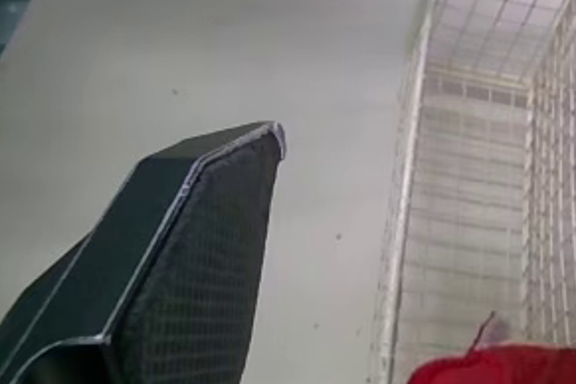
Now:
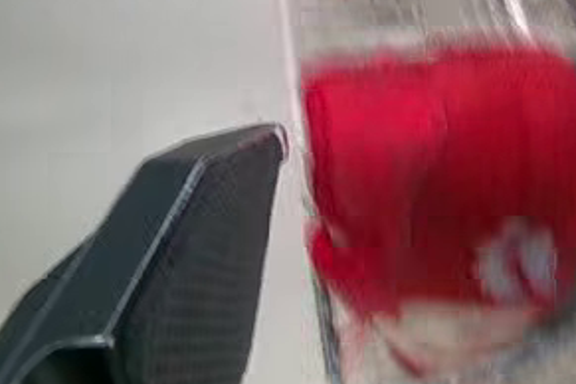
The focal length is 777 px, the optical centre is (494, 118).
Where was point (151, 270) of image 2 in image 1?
on the gripper
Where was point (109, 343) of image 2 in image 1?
on the gripper
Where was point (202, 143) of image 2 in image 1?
on the gripper
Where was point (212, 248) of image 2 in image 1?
on the gripper
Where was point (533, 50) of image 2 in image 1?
out of view
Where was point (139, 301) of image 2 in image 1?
on the gripper
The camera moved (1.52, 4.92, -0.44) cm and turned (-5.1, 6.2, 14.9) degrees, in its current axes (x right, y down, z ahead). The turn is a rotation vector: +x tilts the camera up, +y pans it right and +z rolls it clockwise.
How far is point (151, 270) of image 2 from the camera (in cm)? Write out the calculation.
In image 1: it moves with the camera, so can't triangulate
Depth by eye: about 6.5 cm
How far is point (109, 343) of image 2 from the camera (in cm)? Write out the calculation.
In image 1: it moves with the camera, so can't triangulate
Depth by eye: about 5.9 cm
